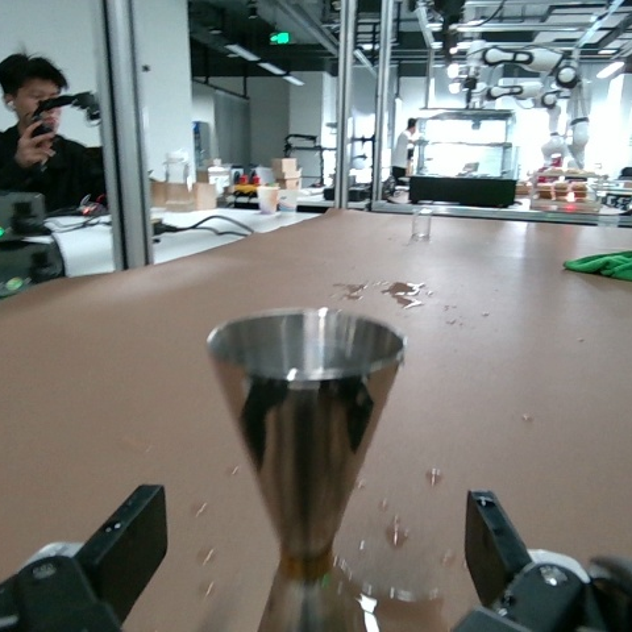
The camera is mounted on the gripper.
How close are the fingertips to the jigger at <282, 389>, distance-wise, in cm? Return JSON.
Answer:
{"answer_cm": 5.8}
